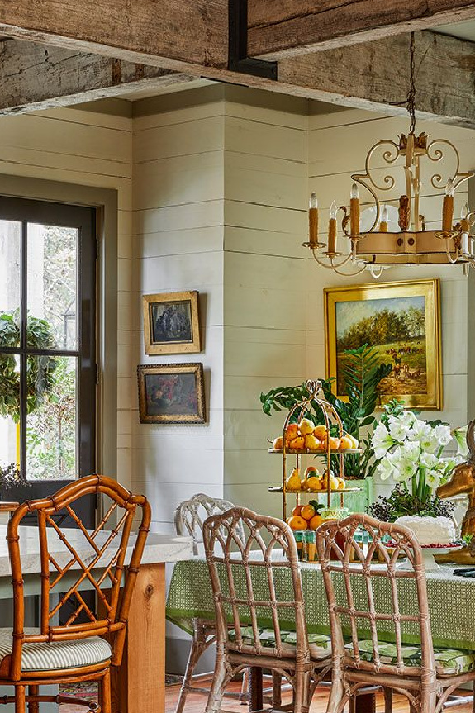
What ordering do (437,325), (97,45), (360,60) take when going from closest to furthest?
(97,45)
(360,60)
(437,325)

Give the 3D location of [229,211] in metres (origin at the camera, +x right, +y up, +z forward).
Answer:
(-0.04, 0.73, 7.22)

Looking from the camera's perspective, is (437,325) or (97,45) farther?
(437,325)

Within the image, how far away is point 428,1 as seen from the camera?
445cm

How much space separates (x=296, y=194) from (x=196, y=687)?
8.55 ft

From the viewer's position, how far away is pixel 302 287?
25.0 feet

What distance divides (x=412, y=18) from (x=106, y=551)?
195 cm

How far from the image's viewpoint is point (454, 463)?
21.4 ft

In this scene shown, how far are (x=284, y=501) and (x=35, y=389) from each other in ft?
6.33

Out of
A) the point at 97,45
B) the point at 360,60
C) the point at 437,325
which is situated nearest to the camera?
the point at 97,45

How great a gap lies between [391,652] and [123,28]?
7.64 feet

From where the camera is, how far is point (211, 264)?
7.23 m

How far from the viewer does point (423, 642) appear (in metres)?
4.74

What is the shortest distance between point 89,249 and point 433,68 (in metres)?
2.35

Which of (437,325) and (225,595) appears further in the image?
(437,325)

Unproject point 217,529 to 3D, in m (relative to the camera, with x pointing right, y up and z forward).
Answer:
(-0.07, -0.65, 5.33)

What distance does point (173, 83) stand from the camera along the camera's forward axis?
557cm

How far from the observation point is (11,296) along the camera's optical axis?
7170 millimetres

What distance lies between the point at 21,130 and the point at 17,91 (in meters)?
1.19

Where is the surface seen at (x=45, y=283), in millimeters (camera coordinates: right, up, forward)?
(-989, 374, 7332)

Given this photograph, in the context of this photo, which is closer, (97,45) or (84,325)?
(97,45)

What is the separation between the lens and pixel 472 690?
19.2 ft

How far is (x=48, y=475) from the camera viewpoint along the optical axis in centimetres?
732
